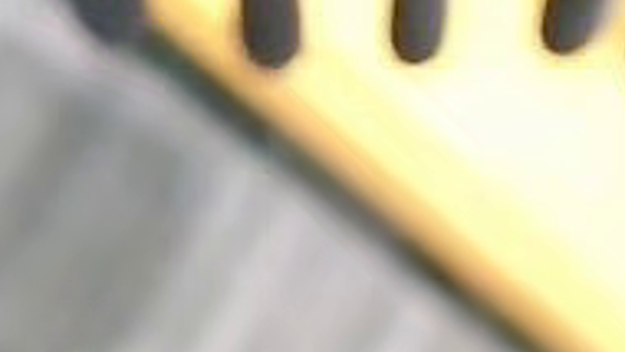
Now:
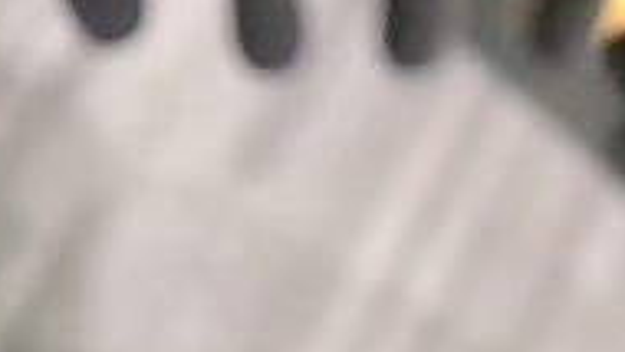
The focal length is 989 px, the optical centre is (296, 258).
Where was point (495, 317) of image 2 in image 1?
out of view
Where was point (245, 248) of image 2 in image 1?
out of view
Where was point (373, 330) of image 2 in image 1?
out of view
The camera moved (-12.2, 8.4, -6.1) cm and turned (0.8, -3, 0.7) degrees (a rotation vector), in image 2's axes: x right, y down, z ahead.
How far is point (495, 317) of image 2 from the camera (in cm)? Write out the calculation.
Match in image 1: out of view, so can't triangulate
Depth: about 68.0 cm
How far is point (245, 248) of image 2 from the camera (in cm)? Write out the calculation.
Match in image 1: out of view, so can't triangulate
Depth: about 59.9 cm
